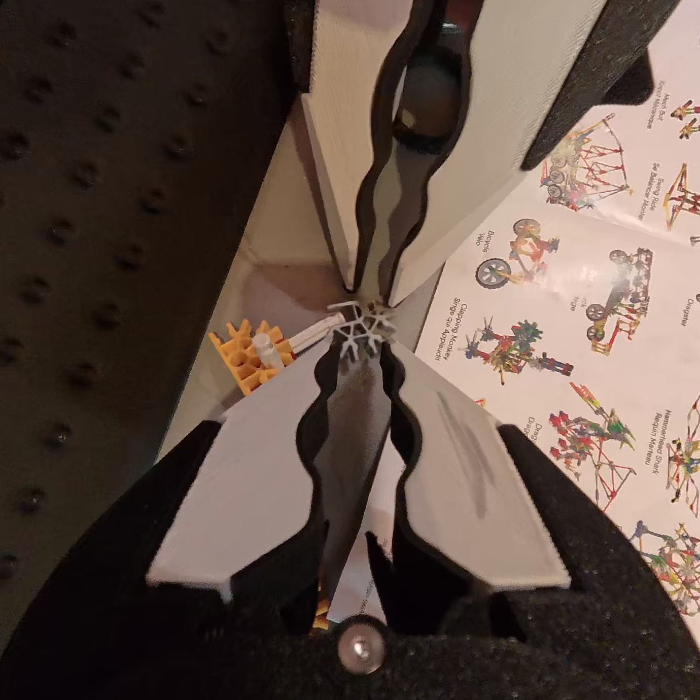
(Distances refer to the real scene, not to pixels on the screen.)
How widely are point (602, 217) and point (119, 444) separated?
8.34 inches

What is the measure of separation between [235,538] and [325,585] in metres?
0.104

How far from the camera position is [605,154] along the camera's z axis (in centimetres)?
18.5

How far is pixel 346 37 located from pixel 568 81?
56mm

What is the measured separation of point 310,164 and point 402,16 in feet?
0.263

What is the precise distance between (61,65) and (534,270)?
0.191m

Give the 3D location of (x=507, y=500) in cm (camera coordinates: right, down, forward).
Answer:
(3.0, 2.9, 7.3)

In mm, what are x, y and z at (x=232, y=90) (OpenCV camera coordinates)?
(-43, -94, 163)

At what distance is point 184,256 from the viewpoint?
154 millimetres

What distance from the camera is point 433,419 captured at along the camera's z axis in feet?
0.311

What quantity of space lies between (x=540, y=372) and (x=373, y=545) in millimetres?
98

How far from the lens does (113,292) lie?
0.146 meters

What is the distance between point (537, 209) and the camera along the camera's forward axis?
181mm

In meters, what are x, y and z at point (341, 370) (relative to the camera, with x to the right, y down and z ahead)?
(-0.003, 0.010, 0.167)

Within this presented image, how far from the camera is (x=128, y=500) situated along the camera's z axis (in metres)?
0.075

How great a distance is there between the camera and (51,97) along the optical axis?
0.155 metres

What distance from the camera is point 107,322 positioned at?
0.474ft

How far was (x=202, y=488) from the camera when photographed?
0.254 ft
